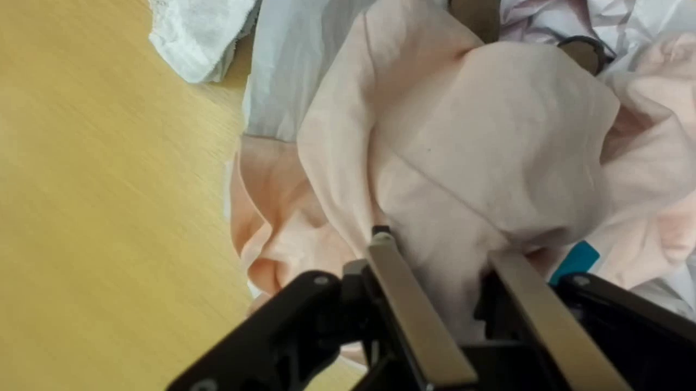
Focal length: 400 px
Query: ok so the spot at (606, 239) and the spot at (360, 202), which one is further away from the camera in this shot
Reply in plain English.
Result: Probably the spot at (606, 239).
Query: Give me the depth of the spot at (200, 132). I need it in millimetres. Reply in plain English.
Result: Close to 380 mm.
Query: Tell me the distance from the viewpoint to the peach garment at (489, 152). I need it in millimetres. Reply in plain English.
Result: 127 mm from the camera.
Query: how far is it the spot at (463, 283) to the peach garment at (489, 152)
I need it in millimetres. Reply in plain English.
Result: My estimate is 42 mm.
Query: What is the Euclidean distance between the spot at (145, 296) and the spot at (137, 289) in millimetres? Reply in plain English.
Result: My estimate is 13 mm.
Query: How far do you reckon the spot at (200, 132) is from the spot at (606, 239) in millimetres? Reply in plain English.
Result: The distance is about 336 mm.
